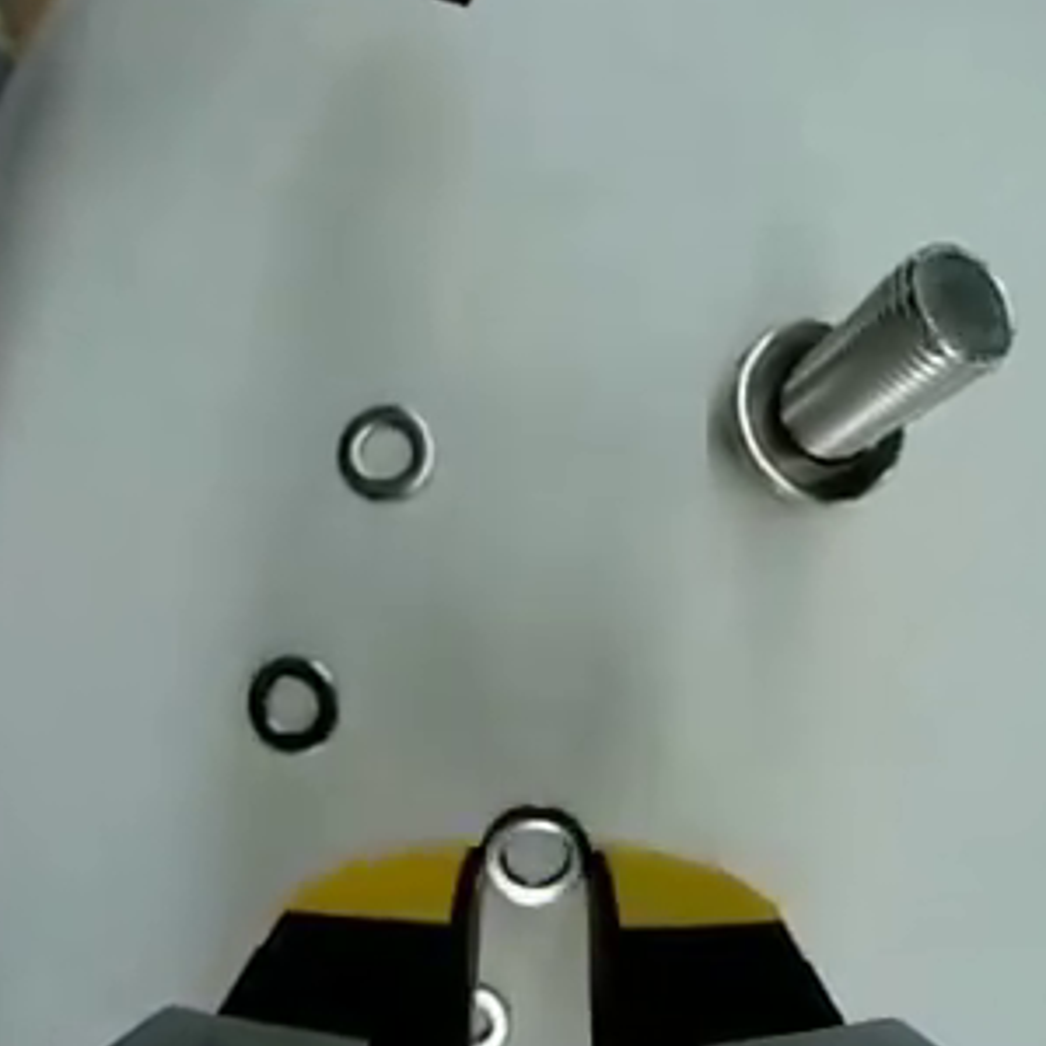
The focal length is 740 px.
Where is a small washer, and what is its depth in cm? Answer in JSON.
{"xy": [390, 421], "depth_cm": 14.9}
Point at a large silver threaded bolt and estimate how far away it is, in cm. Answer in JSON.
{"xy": [823, 397], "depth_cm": 11.4}
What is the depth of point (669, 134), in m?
0.159
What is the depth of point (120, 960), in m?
0.133
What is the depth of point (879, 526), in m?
0.145
